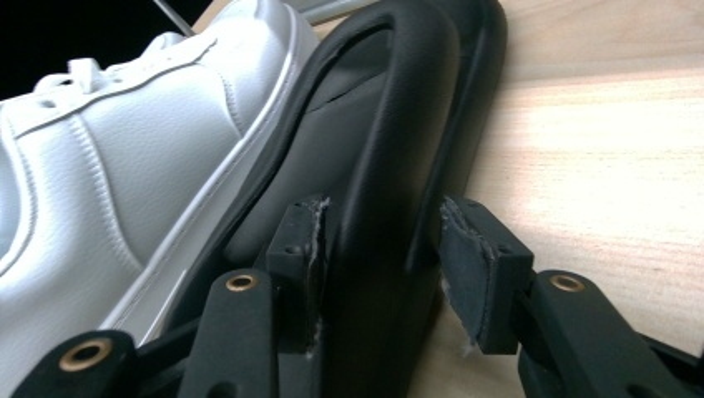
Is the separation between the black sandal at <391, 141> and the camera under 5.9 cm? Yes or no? No
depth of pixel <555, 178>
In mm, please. Estimated at 124 mm.
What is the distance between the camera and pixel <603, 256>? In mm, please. Its depth is about 104 mm.
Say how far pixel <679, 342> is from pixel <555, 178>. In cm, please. 5.7 cm or so.
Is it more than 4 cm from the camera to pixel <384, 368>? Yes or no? Yes
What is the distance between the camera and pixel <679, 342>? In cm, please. It's 8.7 cm away.
